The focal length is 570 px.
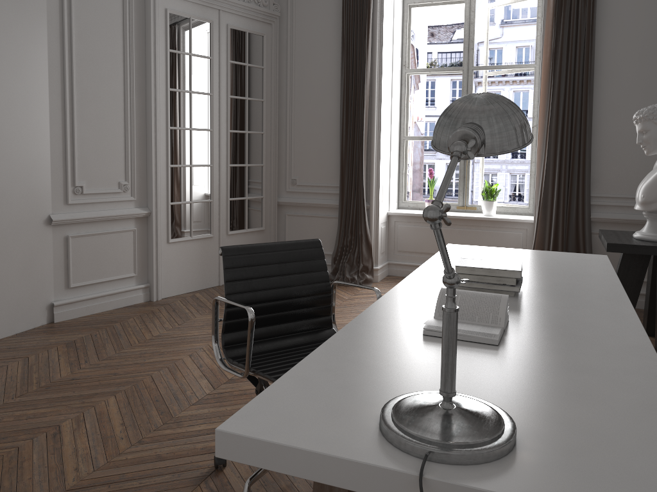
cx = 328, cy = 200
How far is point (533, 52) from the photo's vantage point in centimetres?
839

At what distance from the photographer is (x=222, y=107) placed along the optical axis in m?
5.43

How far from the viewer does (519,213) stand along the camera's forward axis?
5.90m

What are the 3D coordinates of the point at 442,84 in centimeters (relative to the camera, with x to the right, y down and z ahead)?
(178, -182, 888)

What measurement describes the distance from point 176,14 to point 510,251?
11.4 ft

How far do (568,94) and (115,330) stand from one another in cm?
414

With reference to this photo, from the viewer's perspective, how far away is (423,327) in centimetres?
174

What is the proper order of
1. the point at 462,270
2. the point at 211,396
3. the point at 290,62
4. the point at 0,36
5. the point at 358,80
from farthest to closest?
the point at 290,62, the point at 358,80, the point at 0,36, the point at 211,396, the point at 462,270

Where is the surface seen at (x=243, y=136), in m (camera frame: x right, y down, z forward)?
(-0.85, -0.64, 5.66)

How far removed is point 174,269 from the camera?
5.09 m

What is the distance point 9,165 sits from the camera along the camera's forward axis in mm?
3891

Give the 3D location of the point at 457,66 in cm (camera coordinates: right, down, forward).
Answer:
(201, -208, 880)

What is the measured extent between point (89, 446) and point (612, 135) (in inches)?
180

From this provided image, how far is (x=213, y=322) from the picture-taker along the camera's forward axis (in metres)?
2.23

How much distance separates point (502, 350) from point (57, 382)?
8.59 ft

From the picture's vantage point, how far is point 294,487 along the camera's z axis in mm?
2208

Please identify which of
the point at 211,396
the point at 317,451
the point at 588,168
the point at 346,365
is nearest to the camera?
the point at 317,451

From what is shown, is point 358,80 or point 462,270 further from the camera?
point 358,80

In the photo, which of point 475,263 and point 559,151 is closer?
point 475,263

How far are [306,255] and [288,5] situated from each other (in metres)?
4.19

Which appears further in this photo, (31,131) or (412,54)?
(412,54)

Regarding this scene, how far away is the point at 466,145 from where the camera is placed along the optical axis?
3.65 ft

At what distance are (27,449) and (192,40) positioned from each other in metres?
3.64
